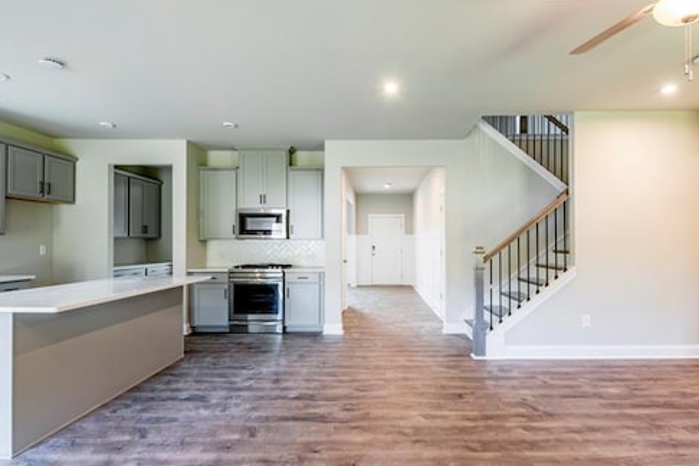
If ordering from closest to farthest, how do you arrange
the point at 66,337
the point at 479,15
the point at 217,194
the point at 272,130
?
the point at 479,15 → the point at 66,337 → the point at 272,130 → the point at 217,194

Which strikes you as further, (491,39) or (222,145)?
(222,145)

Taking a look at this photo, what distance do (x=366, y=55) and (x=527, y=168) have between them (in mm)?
3150

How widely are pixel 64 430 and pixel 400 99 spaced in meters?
3.59

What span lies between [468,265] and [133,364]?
12.4 ft

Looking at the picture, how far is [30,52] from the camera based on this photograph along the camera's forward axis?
10.1 ft

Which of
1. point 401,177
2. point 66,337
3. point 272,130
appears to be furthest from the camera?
point 401,177

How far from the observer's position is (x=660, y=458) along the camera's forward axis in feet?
6.62

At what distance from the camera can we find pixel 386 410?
283 cm

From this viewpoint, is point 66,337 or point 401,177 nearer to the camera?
point 66,337

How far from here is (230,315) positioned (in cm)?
540

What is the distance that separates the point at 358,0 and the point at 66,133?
4564mm

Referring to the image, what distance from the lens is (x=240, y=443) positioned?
8.08ft

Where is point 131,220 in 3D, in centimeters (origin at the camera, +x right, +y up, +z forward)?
(-302, 16, 594)

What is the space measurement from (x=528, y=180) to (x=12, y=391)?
5.26 m

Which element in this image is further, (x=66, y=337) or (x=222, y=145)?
(x=222, y=145)

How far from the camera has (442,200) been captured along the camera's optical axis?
5.81m

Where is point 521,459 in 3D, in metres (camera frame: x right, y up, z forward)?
(0.98, -1.29, 2.09)

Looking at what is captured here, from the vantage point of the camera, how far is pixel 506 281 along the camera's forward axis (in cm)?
496

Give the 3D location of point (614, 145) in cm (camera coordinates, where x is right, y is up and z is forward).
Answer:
(283, 93, 389)

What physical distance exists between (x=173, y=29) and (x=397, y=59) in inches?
58.2

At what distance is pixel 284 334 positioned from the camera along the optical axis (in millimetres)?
5277

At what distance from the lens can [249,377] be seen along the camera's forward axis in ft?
12.0
